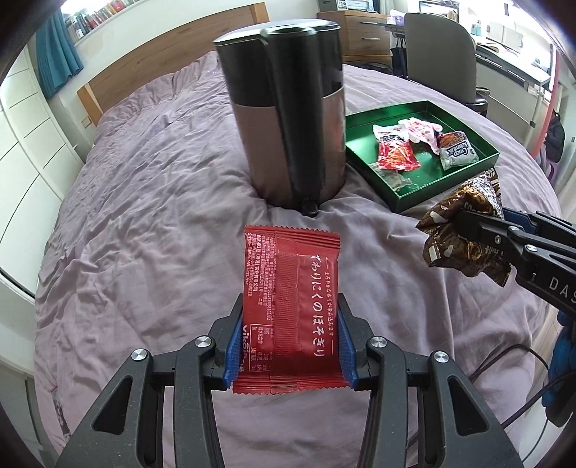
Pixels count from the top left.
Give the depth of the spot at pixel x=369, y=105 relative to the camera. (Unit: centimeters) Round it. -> About 41cm
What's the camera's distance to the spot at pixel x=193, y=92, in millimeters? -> About 704mm
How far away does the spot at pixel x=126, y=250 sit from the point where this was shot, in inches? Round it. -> About 12in
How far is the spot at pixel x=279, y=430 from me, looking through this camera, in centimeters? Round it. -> About 15cm
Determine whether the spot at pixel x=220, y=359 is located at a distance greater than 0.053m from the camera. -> Yes
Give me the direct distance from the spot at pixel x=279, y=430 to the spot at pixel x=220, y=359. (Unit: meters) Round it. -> About 0.15m
